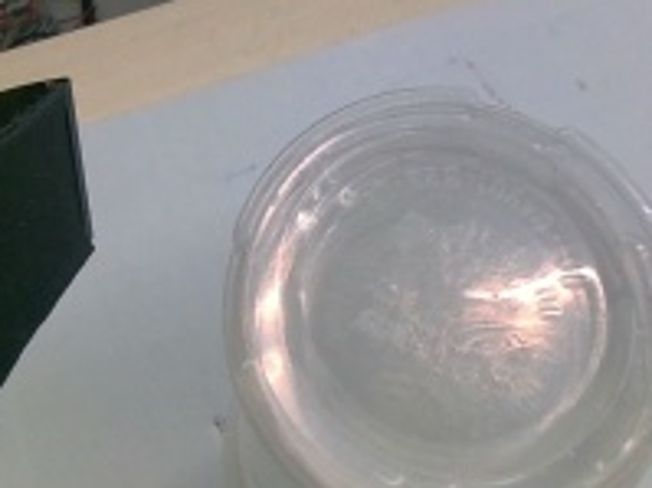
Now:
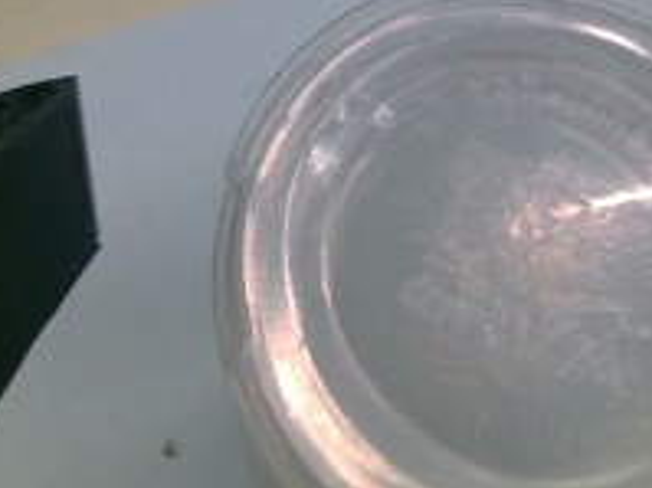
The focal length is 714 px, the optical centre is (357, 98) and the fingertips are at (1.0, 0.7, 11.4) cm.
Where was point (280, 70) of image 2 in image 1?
[268, 161]
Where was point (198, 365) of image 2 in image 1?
[182, 436]
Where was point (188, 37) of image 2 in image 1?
[174, 127]
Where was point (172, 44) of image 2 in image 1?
[159, 133]
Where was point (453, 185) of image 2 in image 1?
[398, 246]
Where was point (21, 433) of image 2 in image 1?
out of view
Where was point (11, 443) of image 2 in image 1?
out of view
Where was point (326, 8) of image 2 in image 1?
[302, 99]
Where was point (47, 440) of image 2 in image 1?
out of view
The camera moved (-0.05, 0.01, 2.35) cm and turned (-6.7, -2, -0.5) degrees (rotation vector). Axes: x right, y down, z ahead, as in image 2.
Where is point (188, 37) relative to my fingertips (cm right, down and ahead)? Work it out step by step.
In image 1: (174, 127)
Lens distortion: small
Corrected for the turn = (174, 127) rotated by (6.7, 2, 0.5) degrees = (200, 42)
Parallax in x = 200 - 188 = 12 px
Pixels from centre = 200 - 357 = -157 px
Depth = (focal length × move right - pixels from centre × move ahead) / parallax = (714 × (-0.05) - (-157) × 2.35) / 12 = (-35.7 - (-368.95)) / 12 = 333.25 / 12 = 27.8 cm
Right of the camera = (x - centre x) × depth / focal length = (188 - 357) × 27.8 / 714 = -6.6 cm
Down from the camera = (y - centre y) × depth / focal length = (37 - 98) × 27.8 / 714 = -2.4 cm
Offset = (right, down, depth) - fingertips = (-6.6, -2.4, 27.8) - (1.0, 0.7, 11.4) = (-7.6, -3.1, 16.4) cm
If I closed now, would that point be between the fingertips? no
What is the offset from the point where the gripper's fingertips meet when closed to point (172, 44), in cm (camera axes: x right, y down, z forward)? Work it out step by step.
In image 1: (159, 133)
Lens distortion: small
Corrected for the turn = (159, 133) rotated by (6.7, 2, 0.5) degrees = (185, 48)
Parallax in x = 185 - 172 = 13 px
Pixels from centre = 185 - 357 = -172 px
Depth = (focal length × move right - pixels from centre × move ahead) / parallax = (714 × (-0.05) - (-172) × 2.35) / 13 = (-35.7 - (-404.2)) / 13 = 368.5 / 13 = 28.3 cm
Right of the camera = (x - centre x) × depth / focal length = (172 - 357) × 28.3 / 714 = -7.3 cm
Down from the camera = (y - centre y) × depth / focal length = (44 - 98) × 28.3 / 714 = -2.1 cm
Offset = (right, down, depth) - fingertips = (-7.3, -2.1, 28.3) - (1.0, 0.7, 11.4) = (-8.3, -2.8, 16.9) cm
If I closed now, would that point be between the fingertips? no
